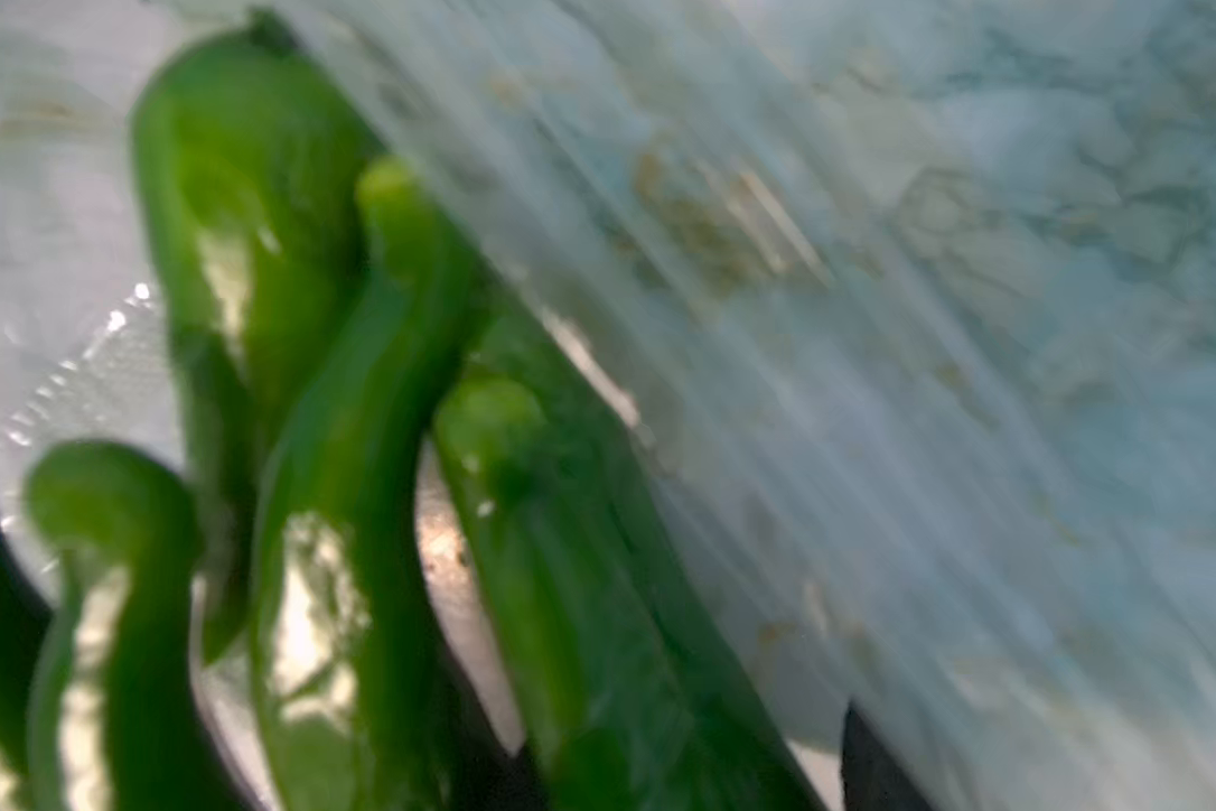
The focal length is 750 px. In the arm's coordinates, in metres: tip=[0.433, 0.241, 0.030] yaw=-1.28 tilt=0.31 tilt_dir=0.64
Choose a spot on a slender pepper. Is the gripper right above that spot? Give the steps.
Slender pepper: pixel (101, 728)
Spot straight below the gripper: (690, 739)
Offset right in the image ~ -0.052 m
Offset up in the image ~ 0.020 m
Image right, in the arm's axes = (cos(yaw), sin(yaw)) = (cos(-1.28), sin(-1.28)) = (0.287, -0.958)
Image up, in the arm's axes = (-sin(yaw), cos(yaw)) = (0.958, 0.287)
Move = offset right * image right + offset up * image up = -0.052 * (0.287, -0.958) + 0.020 * (0.958, 0.287) = (0.004, 0.056) m
New position = tip + move = (0.433, 0.241) + (0.004, 0.056) = (0.437, 0.297) m
Distance to move = sqrt(0.004**2 + 0.056**2) = 0.056 m
Lined up (within 0.02 m)? 0.056 >= 0.02, so no
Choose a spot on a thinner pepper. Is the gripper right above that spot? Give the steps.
Thinner pepper: pixel (376, 737)
Spot straight below the gripper: (690, 739)
Offset right in the image ~ -0.027 m
Offset up in the image ~ 0.018 m
Image right, in the arm's axes = (cos(yaw), sin(yaw)) = (cos(-1.28), sin(-1.28)) = (0.287, -0.958)
Image up, in the arm's axes = (-sin(yaw), cos(yaw)) = (0.958, 0.287)
Move = offset right * image right + offset up * image up = -0.027 * (0.287, -0.958) + 0.018 * (0.958, 0.287) = (0.009, 0.031) m
New position = tip + move = (0.433, 0.241) + (0.009, 0.031) = (0.442, 0.272) m
Distance to move = sqrt(0.009**2 + 0.031**2) = 0.032 m
Lined up (within 0.02 m)? 0.032 >= 0.02, so no
